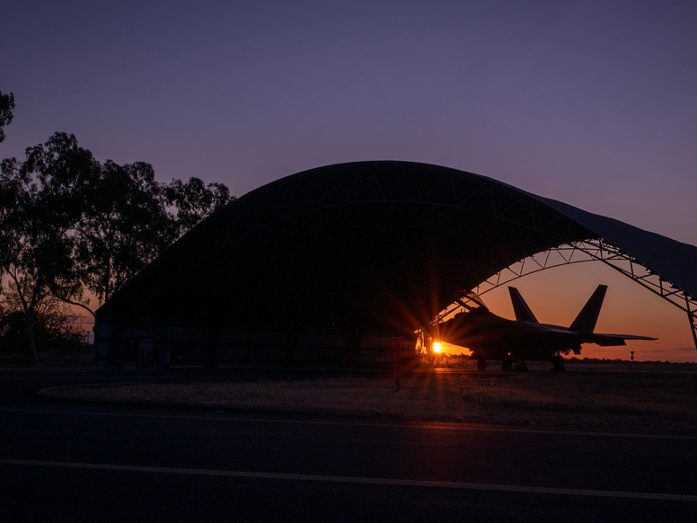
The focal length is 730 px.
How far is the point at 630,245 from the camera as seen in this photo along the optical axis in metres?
31.0

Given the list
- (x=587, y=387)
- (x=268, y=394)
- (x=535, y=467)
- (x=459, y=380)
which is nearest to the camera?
(x=535, y=467)

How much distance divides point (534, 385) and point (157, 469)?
1980 cm

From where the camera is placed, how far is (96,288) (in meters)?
49.6

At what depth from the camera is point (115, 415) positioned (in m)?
12.8

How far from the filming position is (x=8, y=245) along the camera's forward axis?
4386 cm

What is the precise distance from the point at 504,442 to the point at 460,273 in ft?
126

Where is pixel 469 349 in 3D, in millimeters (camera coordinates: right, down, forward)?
(7012, 5078, 42334)

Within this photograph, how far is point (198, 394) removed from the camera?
58.6 ft

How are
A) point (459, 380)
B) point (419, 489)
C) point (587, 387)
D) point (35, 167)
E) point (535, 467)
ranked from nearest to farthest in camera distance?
point (419, 489), point (535, 467), point (587, 387), point (459, 380), point (35, 167)

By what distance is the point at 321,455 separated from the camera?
8.42 m

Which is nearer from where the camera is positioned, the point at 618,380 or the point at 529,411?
the point at 529,411

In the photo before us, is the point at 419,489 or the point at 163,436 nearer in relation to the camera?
the point at 419,489

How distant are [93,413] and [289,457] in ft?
20.3

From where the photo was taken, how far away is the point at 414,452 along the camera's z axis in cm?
866

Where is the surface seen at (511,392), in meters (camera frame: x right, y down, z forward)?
(4.54, 3.64, 20.31)

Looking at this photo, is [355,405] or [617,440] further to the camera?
[355,405]

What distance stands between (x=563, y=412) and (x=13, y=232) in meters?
38.2

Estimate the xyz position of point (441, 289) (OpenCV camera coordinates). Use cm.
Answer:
(648, 197, 5089)

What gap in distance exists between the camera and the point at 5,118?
1646 inches

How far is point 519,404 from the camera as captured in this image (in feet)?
52.6

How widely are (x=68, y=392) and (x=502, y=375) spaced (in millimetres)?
23593

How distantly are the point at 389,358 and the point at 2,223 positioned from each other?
27.3 m
